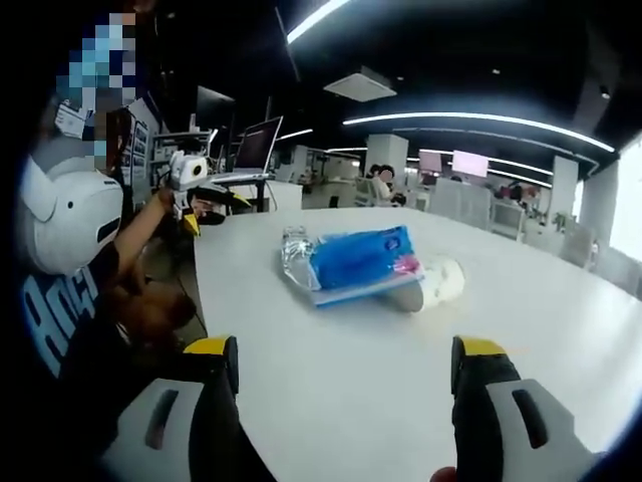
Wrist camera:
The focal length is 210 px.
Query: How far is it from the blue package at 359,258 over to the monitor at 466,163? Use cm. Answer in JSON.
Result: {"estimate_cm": 355.5}
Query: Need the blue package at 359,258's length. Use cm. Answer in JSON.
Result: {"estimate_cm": 12.5}
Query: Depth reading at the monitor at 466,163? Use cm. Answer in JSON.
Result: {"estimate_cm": 286.7}
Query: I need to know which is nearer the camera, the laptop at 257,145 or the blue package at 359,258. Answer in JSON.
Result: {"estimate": "blue package"}
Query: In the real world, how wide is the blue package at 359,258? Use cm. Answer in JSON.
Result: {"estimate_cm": 6.2}
